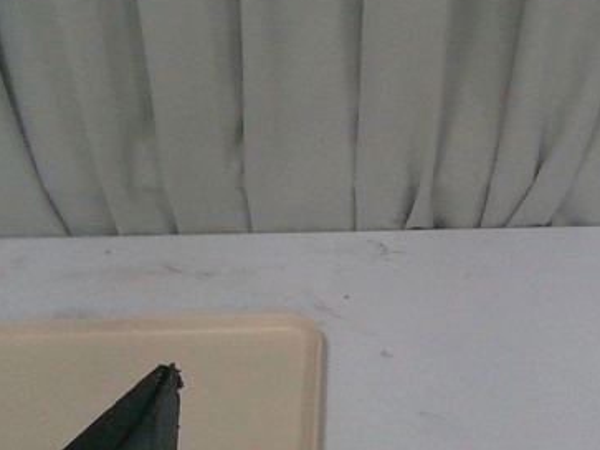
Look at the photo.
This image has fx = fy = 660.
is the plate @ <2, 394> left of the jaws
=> Yes.
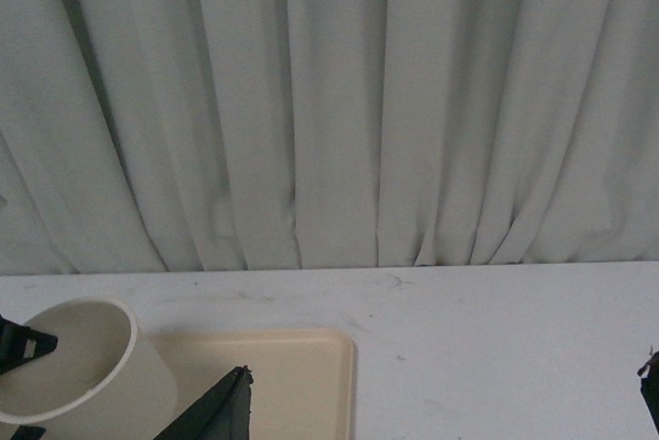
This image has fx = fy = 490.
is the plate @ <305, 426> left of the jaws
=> Yes.
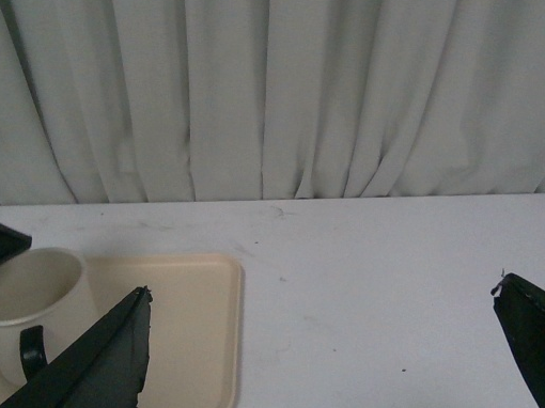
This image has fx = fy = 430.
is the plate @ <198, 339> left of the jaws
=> Yes.
